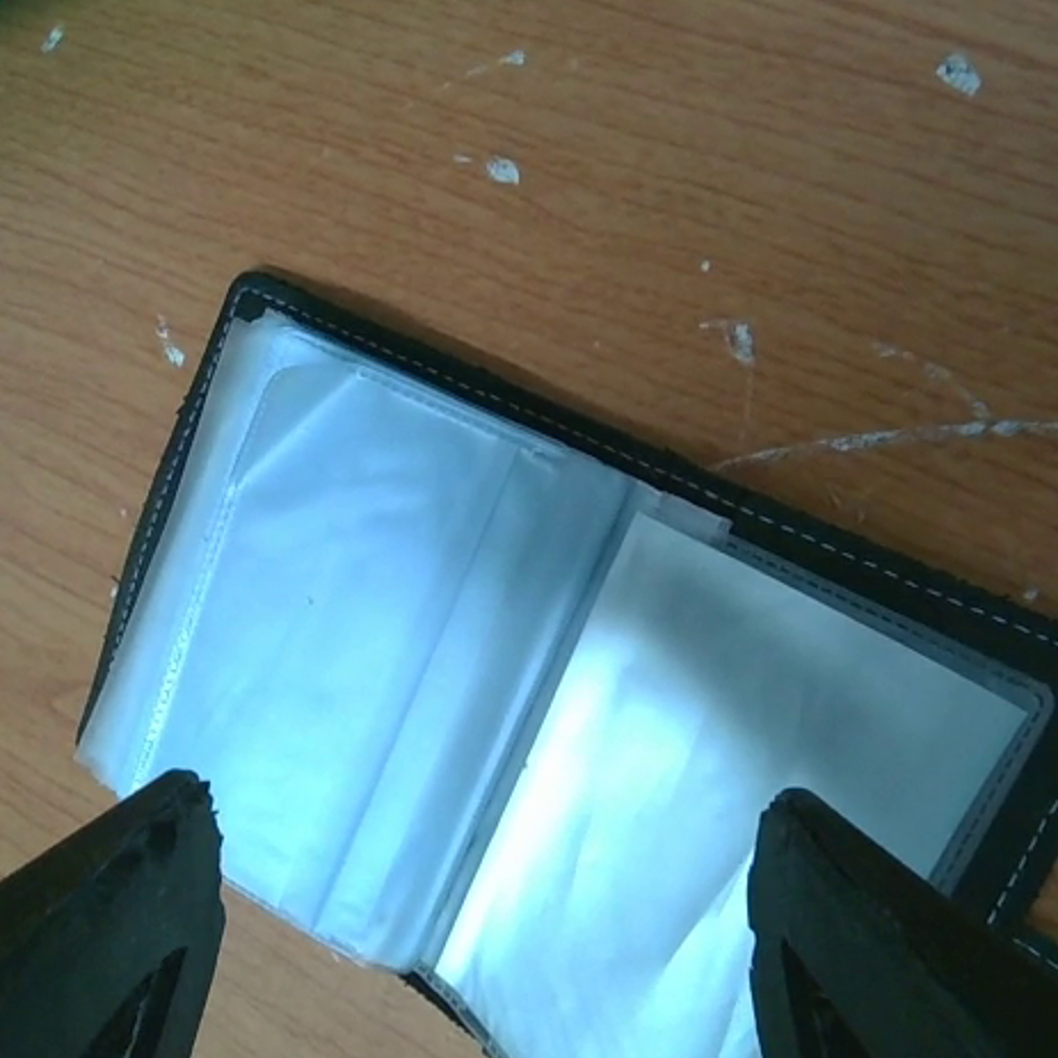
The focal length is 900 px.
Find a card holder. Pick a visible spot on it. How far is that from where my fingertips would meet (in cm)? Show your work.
Where the fingertips would meet: at (495, 816), depth ≈ 9.6 cm
Card holder: at (494, 670), depth ≈ 14.3 cm
Ahead = object depth - fingertip depth = 14.3 - 9.6 = 4.7 cm
Right of the fingertips ≈ 0.1 cm
Down from the fingertips ≈ -0.7 cm
Straight-line distance = sqrt(ahead^2 + right^2 + down^2) = sqrt(4.7^2 + 0.1^2 + (-0.7)^2) = 4.8 cm
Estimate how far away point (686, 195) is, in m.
0.14
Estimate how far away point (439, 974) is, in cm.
15.3
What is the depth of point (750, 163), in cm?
13.5
